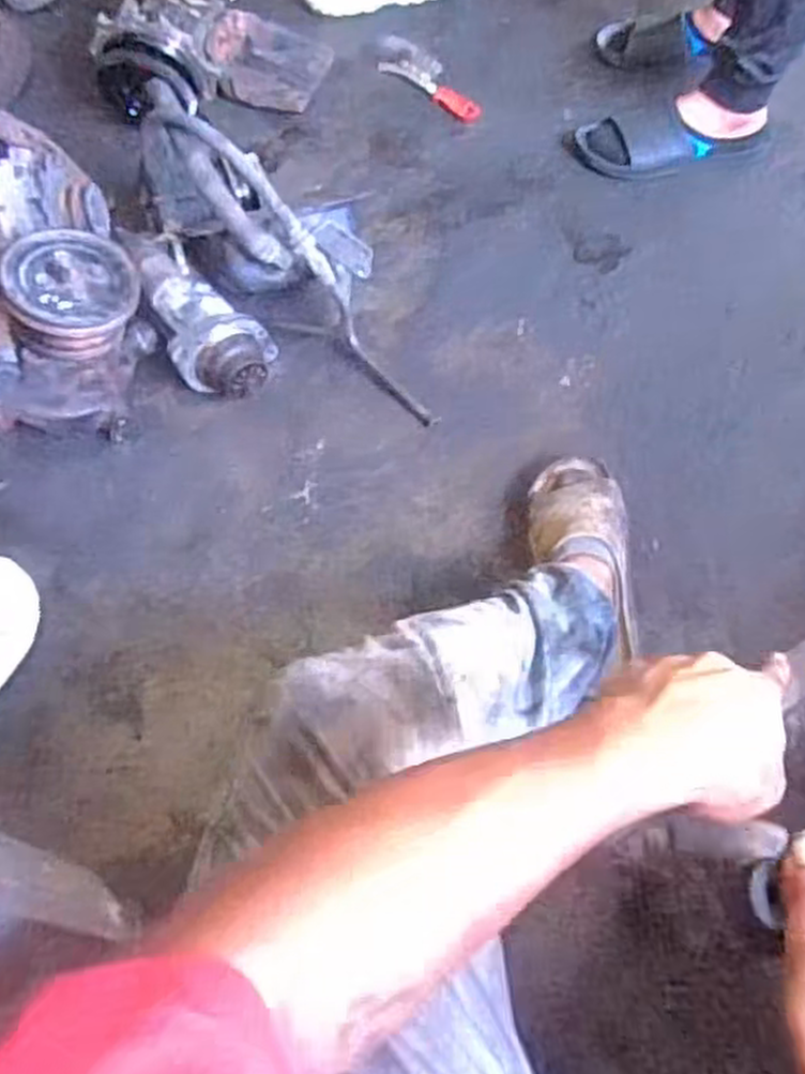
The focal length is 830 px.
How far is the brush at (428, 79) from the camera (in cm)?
144.7
